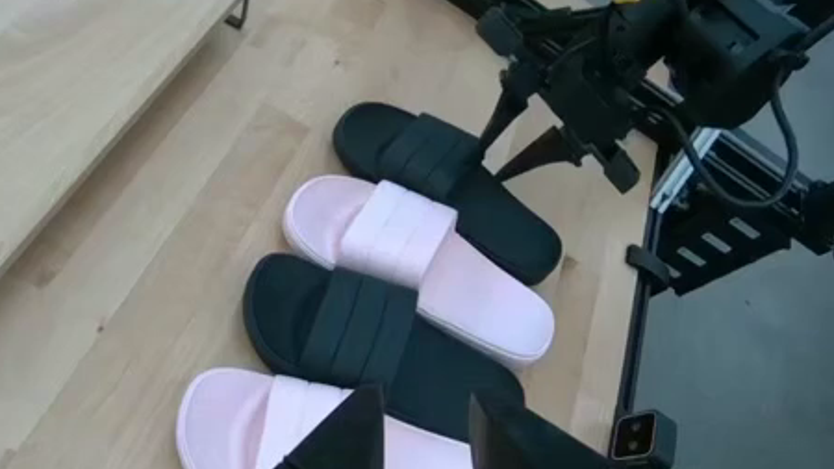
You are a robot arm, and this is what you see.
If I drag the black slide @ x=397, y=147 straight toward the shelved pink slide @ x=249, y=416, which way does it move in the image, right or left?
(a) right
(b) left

b

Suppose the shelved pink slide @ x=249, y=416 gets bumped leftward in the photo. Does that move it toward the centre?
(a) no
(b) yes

a

